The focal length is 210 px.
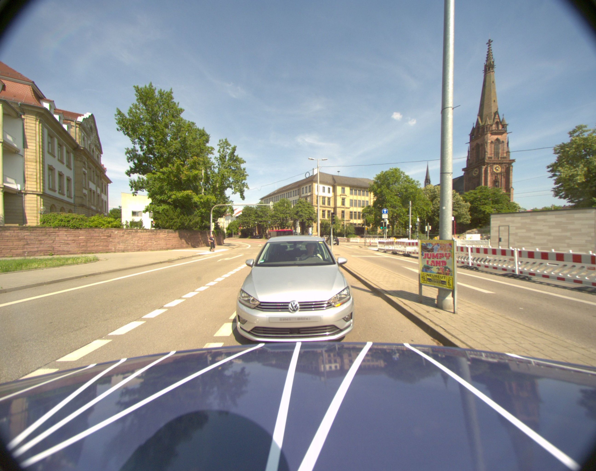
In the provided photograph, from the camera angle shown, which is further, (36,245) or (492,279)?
(36,245)

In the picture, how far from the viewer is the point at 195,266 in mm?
12446

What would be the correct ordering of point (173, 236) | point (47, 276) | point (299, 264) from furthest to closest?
point (173, 236) → point (47, 276) → point (299, 264)

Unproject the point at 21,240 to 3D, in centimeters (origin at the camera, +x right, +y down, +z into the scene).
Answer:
(-1965, 18, 1484)

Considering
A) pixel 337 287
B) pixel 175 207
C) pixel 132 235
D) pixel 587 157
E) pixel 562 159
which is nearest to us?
pixel 337 287

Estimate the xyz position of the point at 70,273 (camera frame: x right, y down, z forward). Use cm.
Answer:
(-1052, 163, 962)

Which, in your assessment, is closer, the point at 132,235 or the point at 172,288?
the point at 172,288

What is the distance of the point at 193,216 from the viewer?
25.0 meters

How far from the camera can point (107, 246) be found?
18.5 m

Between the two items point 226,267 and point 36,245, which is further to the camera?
point 36,245

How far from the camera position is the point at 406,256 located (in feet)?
52.2

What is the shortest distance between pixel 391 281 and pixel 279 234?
46.8m

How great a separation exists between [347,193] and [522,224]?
2528 inches

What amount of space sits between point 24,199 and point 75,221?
1286 centimetres

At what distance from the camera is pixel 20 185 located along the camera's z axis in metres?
22.4

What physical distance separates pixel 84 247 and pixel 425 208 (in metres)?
62.3

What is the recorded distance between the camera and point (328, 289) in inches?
119

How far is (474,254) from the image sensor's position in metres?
9.81

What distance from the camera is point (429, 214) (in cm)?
5713

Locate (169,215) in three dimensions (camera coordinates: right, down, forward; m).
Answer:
(-14.48, -2.53, 23.40)

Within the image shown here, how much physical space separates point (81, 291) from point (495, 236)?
20.1 m

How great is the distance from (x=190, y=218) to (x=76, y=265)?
45.2 ft

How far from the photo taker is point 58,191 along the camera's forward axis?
1062 inches
